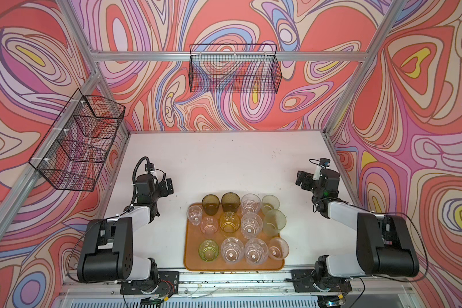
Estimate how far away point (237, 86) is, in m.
1.06
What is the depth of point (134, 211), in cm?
59.1
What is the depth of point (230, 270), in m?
0.78
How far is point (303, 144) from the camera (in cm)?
117.4
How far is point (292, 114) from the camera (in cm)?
119.0
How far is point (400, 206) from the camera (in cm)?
77.0
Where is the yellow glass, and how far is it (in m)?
(229, 222), 0.879 m
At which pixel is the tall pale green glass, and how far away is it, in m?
(274, 221), 0.876 m
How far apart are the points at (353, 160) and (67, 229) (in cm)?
128.5
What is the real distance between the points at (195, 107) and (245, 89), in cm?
27.8
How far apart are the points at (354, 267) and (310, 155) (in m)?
0.68
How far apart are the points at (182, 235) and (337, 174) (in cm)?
62.6
